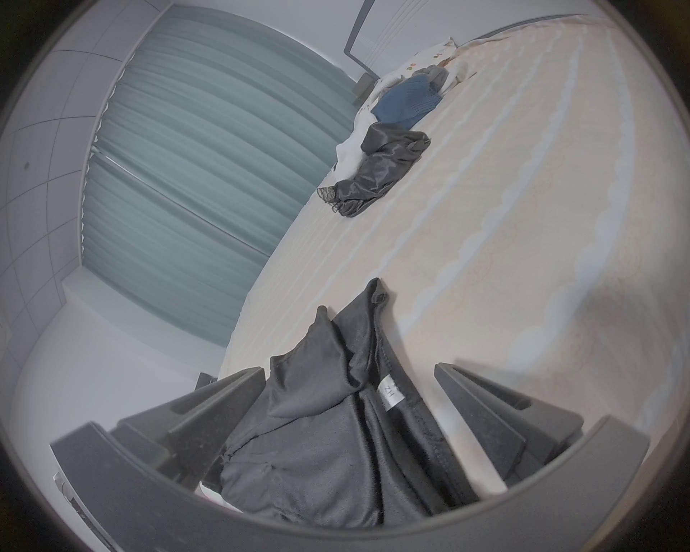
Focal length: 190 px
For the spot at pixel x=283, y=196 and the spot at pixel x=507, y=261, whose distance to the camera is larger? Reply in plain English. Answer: Ranking the spot at pixel x=283, y=196 and the spot at pixel x=507, y=261 by depth, the farther comes out as the spot at pixel x=283, y=196.
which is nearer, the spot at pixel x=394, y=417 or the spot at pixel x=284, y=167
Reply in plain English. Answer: Of the spot at pixel x=394, y=417 and the spot at pixel x=284, y=167, the lower depth value goes to the spot at pixel x=394, y=417.
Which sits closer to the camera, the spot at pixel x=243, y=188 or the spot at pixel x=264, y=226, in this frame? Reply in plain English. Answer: In the depth comparison of the spot at pixel x=243, y=188 and the spot at pixel x=264, y=226, the closer one is the spot at pixel x=243, y=188.
